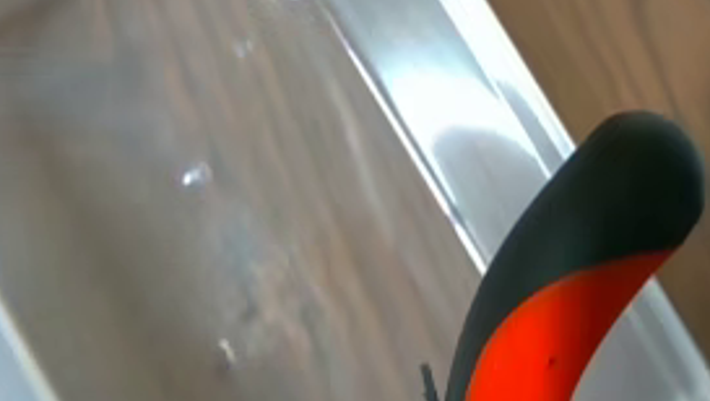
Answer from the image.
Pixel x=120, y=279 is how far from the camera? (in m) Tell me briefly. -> About 0.324 m.
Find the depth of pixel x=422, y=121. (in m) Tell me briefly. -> Maybe 0.355 m.
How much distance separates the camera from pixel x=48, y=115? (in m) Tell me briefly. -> Looks like 0.332 m.
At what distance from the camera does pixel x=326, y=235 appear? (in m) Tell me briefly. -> About 0.339 m.
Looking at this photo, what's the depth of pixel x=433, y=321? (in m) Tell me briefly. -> The camera is 0.338 m from pixel x=433, y=321.
